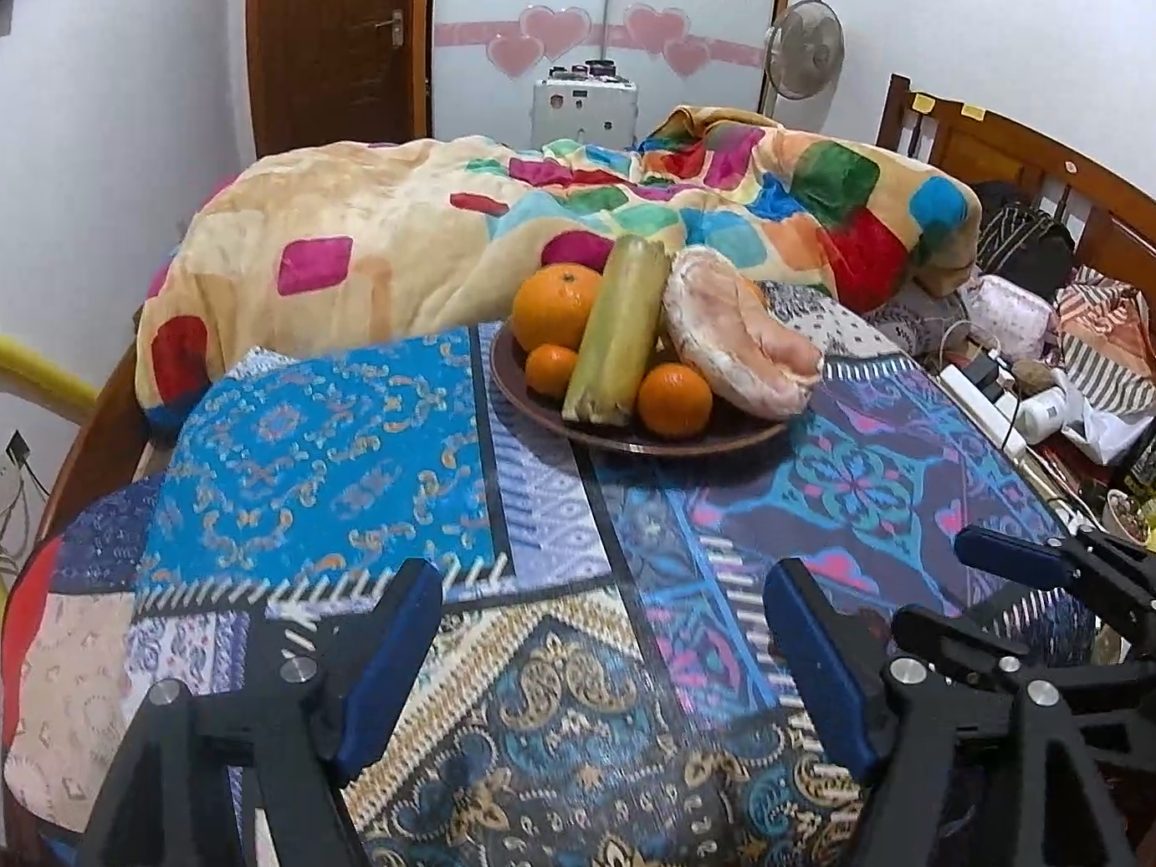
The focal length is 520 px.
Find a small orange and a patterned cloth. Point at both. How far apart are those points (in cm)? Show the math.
Small orange: at (675, 400), depth: about 24.3 cm
Patterned cloth: at (345, 245), depth: about 51.1 cm
Gap across the image: about 38.7 cm
Depth gap = 51.1 - 24.3 = 26.8 cm
Total distance = sqrt(gap across the image^2 + depth gap^2) = sqrt(38.7^2 + 26.8^2) = 47.1 cm
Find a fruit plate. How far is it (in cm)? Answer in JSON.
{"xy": [735, 430], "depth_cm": 25.9}
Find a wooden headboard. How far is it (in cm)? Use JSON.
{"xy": [959, 128], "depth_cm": 106.6}
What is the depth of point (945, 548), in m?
0.218
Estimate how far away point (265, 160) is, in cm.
62.3
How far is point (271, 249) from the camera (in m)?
0.500
